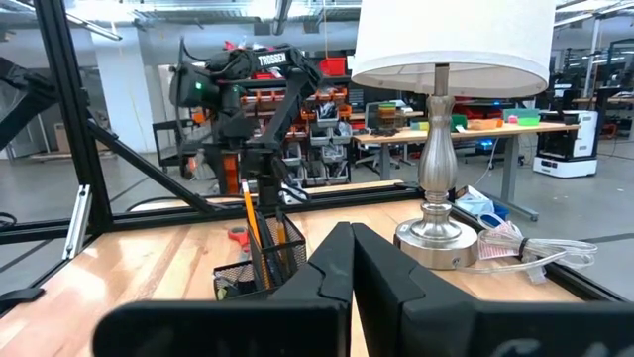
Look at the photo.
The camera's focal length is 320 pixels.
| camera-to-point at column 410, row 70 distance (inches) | 20.4 |
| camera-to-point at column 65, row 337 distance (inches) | 14.5 |
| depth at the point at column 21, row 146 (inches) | 195.6 |
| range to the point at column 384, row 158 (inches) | 103.4 |
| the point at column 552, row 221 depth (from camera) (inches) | 100.6 |
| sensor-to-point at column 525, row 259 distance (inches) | 17.9 |
